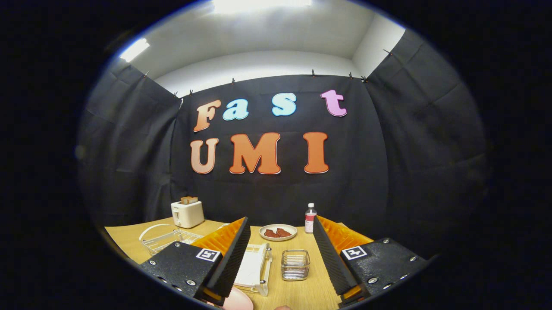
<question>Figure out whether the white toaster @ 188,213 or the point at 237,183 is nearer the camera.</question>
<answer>Going with the white toaster @ 188,213.</answer>
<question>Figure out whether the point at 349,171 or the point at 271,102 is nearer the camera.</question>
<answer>Going with the point at 349,171.</answer>
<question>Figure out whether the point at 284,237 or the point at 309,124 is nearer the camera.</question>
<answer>Going with the point at 284,237.</answer>
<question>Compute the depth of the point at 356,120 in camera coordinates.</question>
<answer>I'd estimate 0.870 m.</answer>
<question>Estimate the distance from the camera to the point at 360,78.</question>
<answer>I'd say 0.930 m.</answer>
